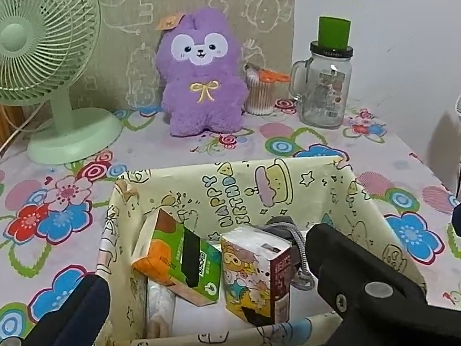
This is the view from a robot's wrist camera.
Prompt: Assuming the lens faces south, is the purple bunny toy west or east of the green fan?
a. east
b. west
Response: b

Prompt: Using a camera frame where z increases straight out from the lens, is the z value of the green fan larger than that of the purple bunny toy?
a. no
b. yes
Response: a

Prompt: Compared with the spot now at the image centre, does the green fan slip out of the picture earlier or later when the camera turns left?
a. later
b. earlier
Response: a

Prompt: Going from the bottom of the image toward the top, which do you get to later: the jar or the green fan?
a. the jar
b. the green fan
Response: b

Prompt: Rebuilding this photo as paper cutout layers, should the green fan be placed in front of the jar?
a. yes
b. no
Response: a

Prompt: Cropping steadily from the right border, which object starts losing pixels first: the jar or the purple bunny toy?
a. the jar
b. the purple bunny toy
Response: a

